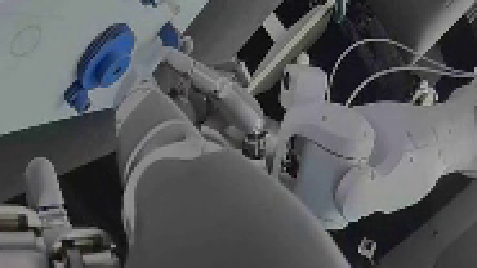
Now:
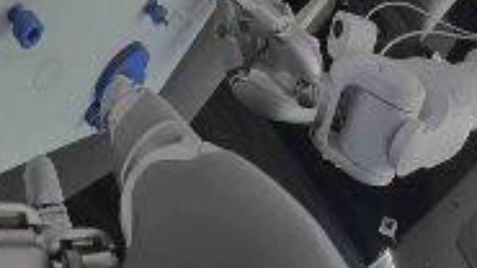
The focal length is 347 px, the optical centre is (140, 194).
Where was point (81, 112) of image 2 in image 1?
[61, 89]
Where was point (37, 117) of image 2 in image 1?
[13, 87]
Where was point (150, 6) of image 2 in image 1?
out of view
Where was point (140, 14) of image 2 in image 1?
out of view
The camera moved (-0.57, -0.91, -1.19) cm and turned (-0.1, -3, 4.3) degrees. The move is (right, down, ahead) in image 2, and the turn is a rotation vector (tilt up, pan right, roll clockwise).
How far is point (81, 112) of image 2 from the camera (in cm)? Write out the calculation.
In image 1: (61, 89)
Lens distortion: too large to triangulate
Estimated depth ≈ 31.3 cm
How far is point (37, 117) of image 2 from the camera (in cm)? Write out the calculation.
In image 1: (13, 87)
Lens distortion: too large to triangulate
Estimated depth ≈ 25.6 cm
